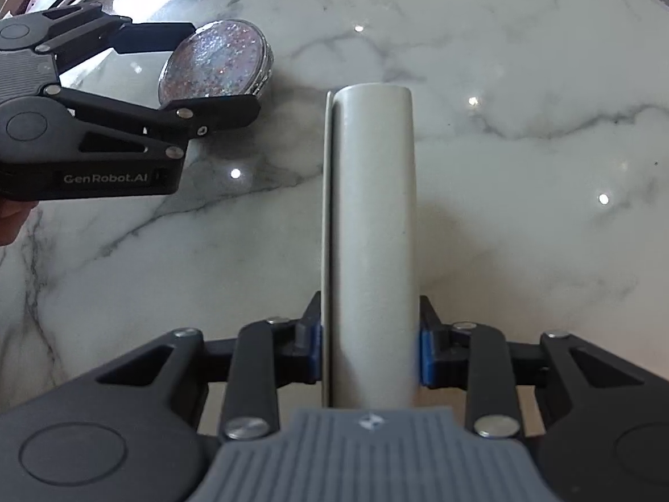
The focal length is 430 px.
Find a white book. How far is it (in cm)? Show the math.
Location: (372, 219)
Opposite edges: (329, 247), (415, 245)
Apparent span = sqrt((415 - 329)^2 + (247 - 245)^2) = 86 px
Real span ≈ 2.3 cm
Distance = focal length * real span / apparent span = 430 * 2.3 / 86 = 11.5 cm
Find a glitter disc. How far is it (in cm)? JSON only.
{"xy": [215, 63], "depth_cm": 21.4}
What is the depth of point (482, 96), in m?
0.221
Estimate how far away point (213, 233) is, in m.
0.214
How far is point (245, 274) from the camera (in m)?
0.204
